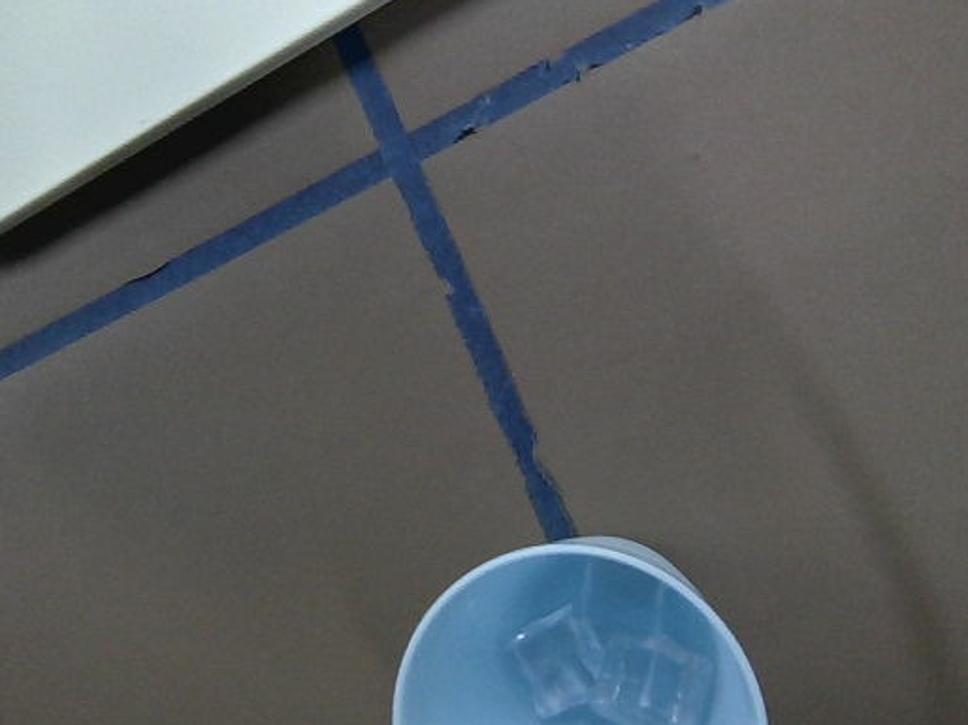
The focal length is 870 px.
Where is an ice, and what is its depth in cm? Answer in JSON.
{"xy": [560, 652], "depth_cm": 25.1}
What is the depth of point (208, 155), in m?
0.29
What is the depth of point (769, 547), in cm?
24.7
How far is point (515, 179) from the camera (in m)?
0.26
